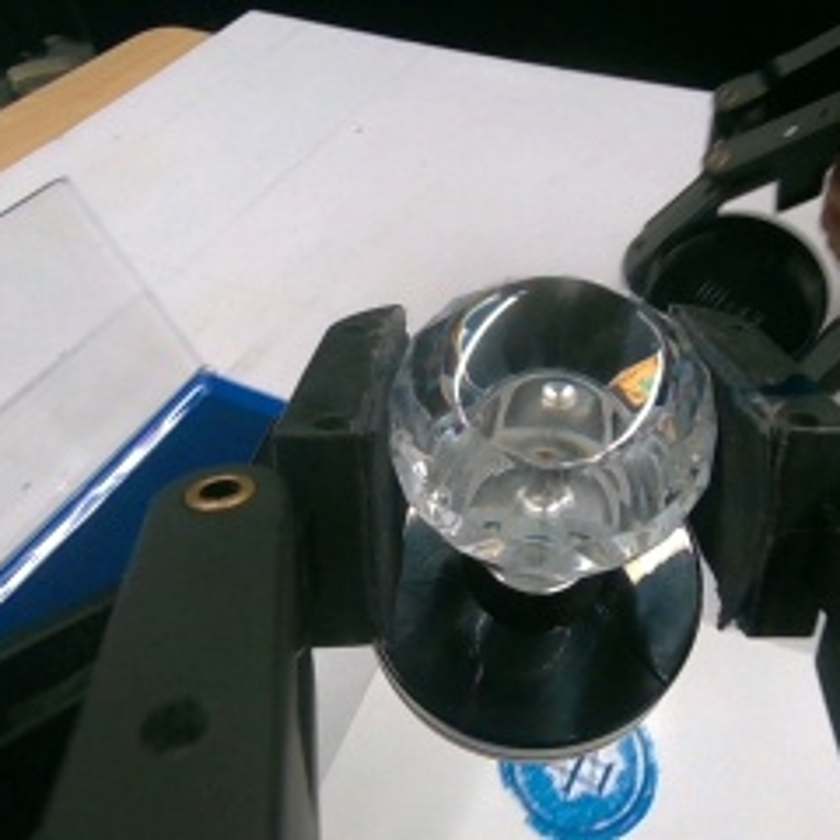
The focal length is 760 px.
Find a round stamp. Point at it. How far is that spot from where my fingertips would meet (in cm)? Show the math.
Where the fingertips would meet: pixel (531, 388), depth ≈ 10.8 cm
Round stamp: pixel (586, 796), depth ≈ 21.1 cm
Ahead = object depth − fingertip depth = 21.1 − 10.8 = 10.3 cm
Right of the fingertips ≈ 2.0 cm
Down from the fingertips ≈ 10.9 cm
Straight-line distance = √(ahead² + right² + down²) = √(10.3² + 2.0² + 10.9²) = 15.1 cm
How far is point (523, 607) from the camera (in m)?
0.103
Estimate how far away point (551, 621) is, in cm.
10.5
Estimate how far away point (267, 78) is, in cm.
50.7
